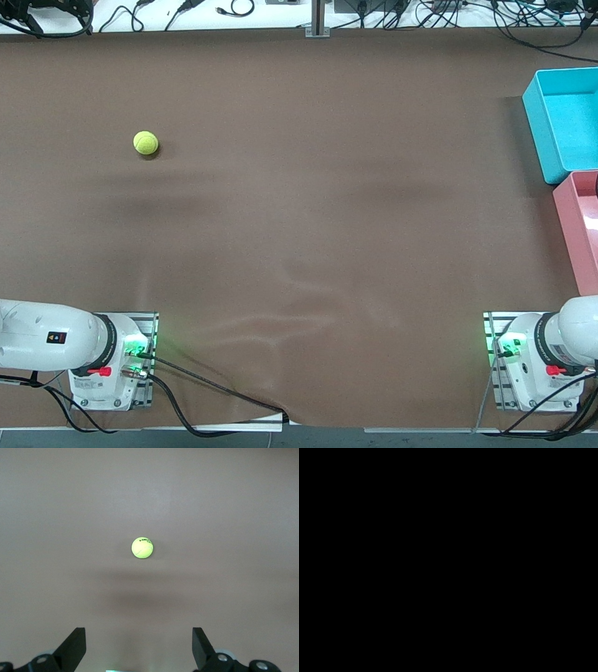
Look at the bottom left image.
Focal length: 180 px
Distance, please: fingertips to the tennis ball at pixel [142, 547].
38.8 cm
